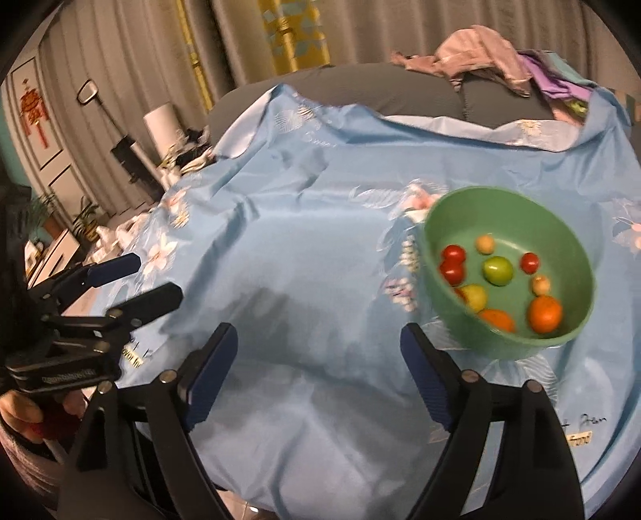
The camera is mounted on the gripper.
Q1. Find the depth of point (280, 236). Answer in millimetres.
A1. 368 mm

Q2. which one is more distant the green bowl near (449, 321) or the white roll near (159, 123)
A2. The white roll

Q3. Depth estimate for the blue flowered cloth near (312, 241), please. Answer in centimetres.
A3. 34.8 cm

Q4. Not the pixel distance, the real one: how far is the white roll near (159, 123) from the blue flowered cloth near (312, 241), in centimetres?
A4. 117.1 cm

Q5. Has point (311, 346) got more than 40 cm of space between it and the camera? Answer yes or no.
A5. No

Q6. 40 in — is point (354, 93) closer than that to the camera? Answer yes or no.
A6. Yes

